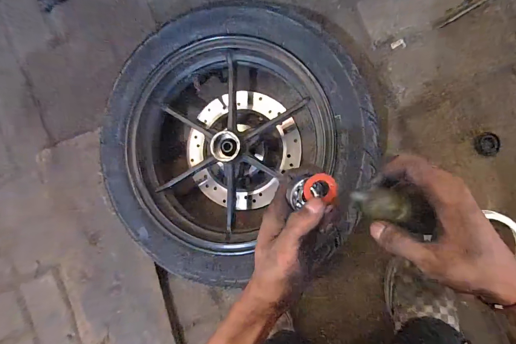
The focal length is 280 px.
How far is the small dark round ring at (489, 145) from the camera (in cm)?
44.9
